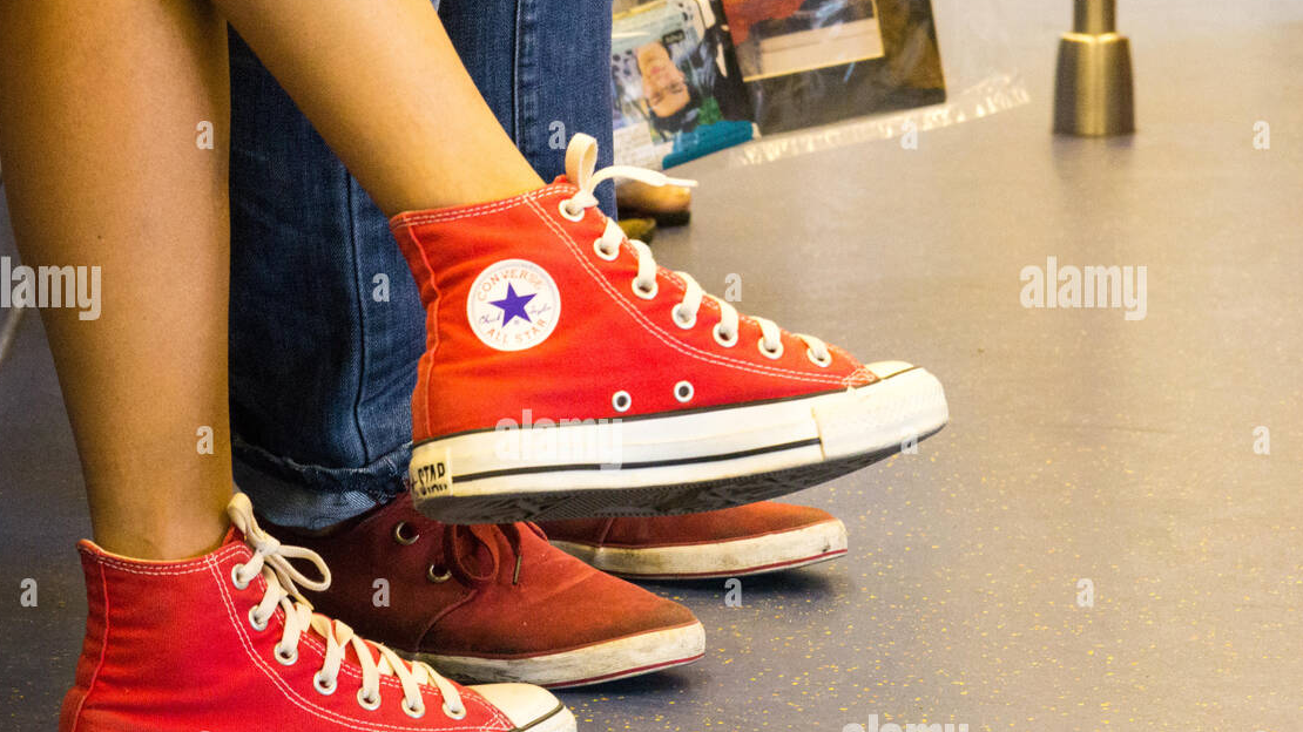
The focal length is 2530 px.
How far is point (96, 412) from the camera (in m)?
1.240
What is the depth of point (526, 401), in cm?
124.3
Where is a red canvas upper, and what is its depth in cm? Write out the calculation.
Pixel: (579, 332)
Edge pixels: (419, 282), (872, 378)
Span in pixels = √((872 - 419)² + (378 - 282)²) = 463 px
True span ≈ 23.0 cm
Distance from the camera = focal length · true span / span in pixels = 2530 · 23.0 / 463 = 125.7 cm
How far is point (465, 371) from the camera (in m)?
1.256
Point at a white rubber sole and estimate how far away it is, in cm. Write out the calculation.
Pixel: (676, 454)
Edge pixels: (411, 492), (946, 413)
Span in pixels = √((946 - 411)² + (492 - 413)²) = 541 px
True span ≈ 26.9 cm
Distance from the camera = focal length · true span / span in pixels = 2530 · 26.9 / 541 = 125.8 cm
